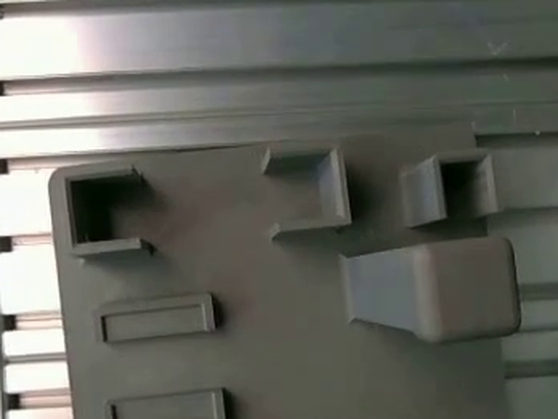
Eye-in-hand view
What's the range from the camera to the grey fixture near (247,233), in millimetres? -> The depth is 316 millimetres.
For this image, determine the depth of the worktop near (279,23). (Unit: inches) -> Maybe 13.3 inches.
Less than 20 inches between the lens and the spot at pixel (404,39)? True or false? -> True
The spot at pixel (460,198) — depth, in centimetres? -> 31.5 centimetres.
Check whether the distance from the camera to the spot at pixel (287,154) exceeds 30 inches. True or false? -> False
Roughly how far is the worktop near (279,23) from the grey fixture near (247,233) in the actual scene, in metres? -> Best guess: 0.111 metres.
